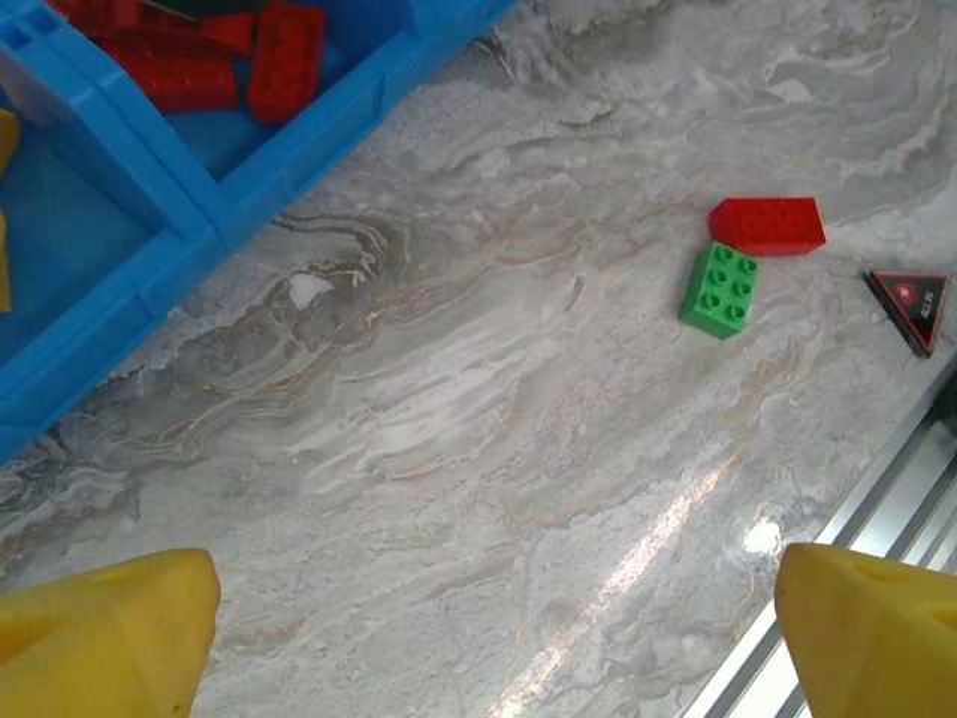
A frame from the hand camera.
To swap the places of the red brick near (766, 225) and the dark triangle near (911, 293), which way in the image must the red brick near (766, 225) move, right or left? right
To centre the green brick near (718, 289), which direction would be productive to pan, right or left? right
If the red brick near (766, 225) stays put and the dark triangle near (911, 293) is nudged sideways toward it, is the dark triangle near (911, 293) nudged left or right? left
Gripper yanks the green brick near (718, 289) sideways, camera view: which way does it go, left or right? left
